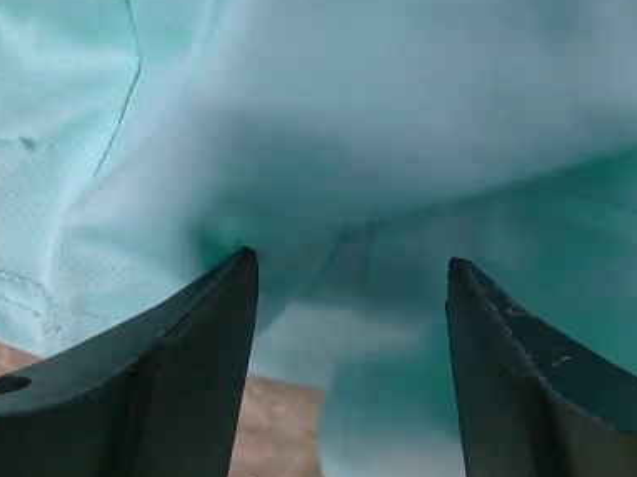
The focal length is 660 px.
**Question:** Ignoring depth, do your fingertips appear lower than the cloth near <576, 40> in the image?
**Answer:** yes

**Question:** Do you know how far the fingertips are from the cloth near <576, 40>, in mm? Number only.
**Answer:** 69

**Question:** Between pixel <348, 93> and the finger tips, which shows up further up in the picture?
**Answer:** pixel <348, 93>

